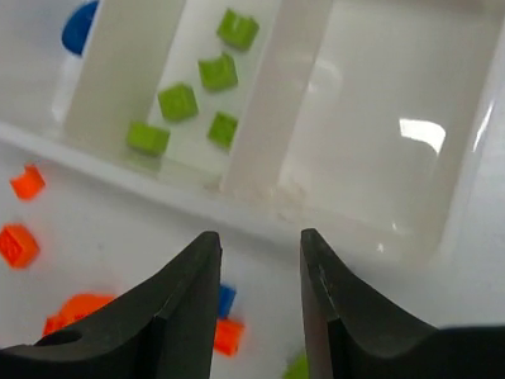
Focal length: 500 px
To line the green brick located at (177, 102) up horizontally with the small orange lego located at (14, 242) in the image, which way should it not slide, right or left?
right
If you index the photo as a matrix with rows counted from the top, does the green brick located at (177, 102) sit in a later row than the small orange lego located at (14, 242)?
no
An arrow drawn on the photo from the small orange lego located at (14, 242) to the green brick located at (177, 102) points which way horizontally, right or left?
right
